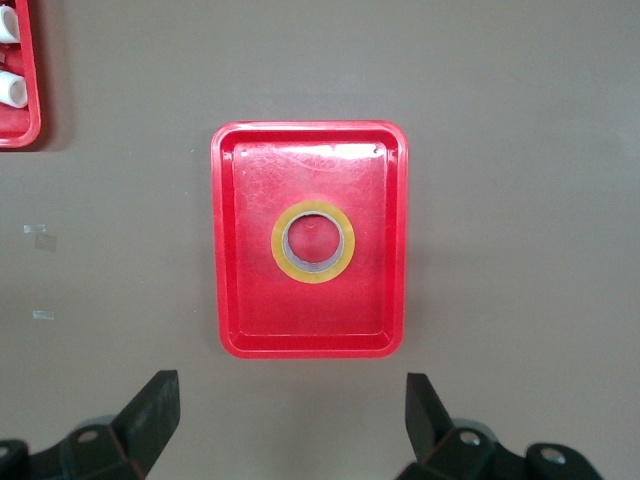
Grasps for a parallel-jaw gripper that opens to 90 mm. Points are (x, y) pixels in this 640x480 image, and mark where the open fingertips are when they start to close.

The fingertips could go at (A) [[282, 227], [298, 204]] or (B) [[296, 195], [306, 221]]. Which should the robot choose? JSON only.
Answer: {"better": "B", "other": "too_narrow"}

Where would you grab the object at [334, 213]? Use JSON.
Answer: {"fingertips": [[267, 231], [297, 236]]}

